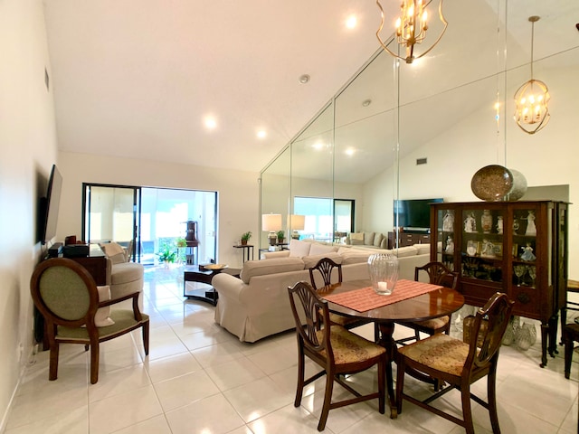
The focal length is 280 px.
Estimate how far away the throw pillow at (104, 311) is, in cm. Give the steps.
Opposite edges: (100, 285), (105, 326)
Actual size ≈ 34.9 cm
Size in pixels = √((105 - 100)² + (326 - 285)²) = 41 px
Distance = focal length × actual size / size in pixels = 280 × 34.9 / 41 = 238.3 cm
